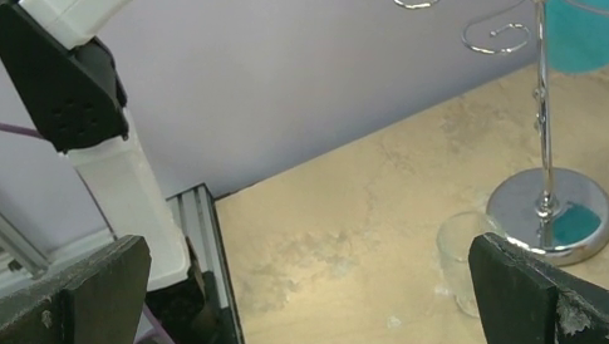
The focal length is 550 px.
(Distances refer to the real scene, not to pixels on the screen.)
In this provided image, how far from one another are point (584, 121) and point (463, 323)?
1.193ft

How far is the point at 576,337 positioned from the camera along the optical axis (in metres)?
0.09

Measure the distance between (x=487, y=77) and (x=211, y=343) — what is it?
2.063 feet

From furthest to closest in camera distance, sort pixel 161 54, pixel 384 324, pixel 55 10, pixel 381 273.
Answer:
pixel 161 54
pixel 381 273
pixel 384 324
pixel 55 10

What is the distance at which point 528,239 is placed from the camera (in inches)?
25.12

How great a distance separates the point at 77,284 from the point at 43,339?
15 mm

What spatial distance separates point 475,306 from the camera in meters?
0.61

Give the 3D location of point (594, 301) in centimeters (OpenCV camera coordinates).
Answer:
(5.0, 2.3, 9.3)

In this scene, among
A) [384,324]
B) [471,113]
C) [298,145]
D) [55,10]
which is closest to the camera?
[55,10]

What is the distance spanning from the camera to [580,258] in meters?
0.61

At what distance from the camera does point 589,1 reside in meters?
0.52

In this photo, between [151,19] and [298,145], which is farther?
[298,145]

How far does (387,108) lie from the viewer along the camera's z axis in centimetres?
92.1

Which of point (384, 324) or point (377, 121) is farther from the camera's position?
point (377, 121)

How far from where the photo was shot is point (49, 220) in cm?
89.1

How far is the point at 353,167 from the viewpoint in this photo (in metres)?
0.85

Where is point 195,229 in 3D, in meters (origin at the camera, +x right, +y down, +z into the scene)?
(-0.170, 0.090, 0.853)

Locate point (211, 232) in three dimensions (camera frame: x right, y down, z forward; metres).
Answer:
(-0.141, 0.093, 0.834)

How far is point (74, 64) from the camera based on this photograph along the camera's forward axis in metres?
0.41

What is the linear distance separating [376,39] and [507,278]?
756mm

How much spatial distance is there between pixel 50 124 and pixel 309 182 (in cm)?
47.6

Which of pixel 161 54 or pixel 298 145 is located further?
pixel 298 145

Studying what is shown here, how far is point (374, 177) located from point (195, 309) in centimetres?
33.5
